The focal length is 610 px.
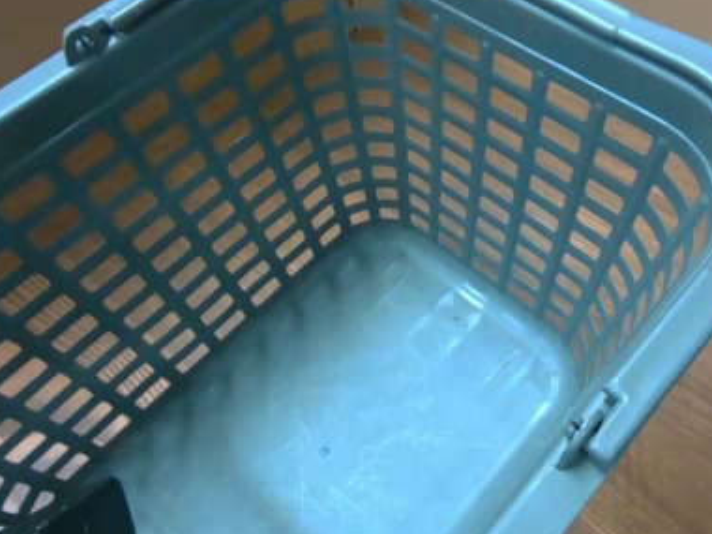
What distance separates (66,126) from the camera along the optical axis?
32.0 cm

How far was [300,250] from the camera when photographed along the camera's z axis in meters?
0.49

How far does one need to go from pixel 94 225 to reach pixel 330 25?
17.9 cm

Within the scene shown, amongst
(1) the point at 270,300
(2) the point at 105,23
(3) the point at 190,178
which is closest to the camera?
(2) the point at 105,23

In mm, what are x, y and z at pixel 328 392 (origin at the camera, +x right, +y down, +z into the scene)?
(-19, 95, 461)

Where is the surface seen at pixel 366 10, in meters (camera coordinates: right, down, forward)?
(0.008, -0.150, 0.365)

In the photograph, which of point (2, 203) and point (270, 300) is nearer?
point (2, 203)

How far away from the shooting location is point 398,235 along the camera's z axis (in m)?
0.51

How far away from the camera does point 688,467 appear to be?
408mm

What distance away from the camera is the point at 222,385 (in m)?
0.47

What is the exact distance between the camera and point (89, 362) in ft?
1.38

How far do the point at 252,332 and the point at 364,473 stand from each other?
0.14 m

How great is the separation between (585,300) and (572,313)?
26 millimetres

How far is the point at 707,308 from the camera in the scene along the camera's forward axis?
0.18 m

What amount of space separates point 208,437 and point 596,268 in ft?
0.98

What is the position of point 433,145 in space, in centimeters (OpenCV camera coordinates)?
(5.4, -8.2, 41.3)

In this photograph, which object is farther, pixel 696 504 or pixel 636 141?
pixel 696 504

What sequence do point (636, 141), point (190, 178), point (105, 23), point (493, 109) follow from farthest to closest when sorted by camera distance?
point (190, 178)
point (493, 109)
point (105, 23)
point (636, 141)

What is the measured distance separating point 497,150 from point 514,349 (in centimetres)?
16.6

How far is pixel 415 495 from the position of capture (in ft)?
1.36

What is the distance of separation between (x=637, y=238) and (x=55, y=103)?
0.30 meters

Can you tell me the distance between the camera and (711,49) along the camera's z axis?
0.775ft
